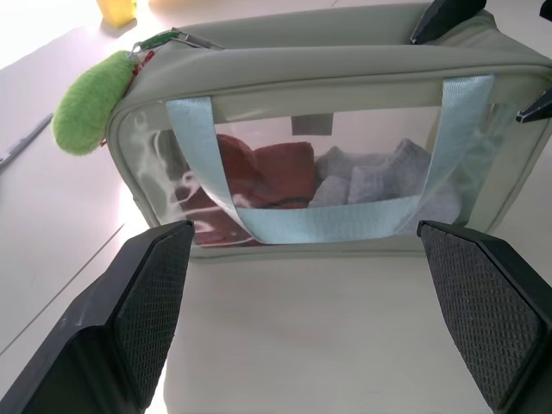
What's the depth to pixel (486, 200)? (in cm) 22.7
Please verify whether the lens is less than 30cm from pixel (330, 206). Yes
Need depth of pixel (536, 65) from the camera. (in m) 0.161
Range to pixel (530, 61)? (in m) 0.161
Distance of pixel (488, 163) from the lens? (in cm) 20.4
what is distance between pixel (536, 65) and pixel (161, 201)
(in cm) 22.5
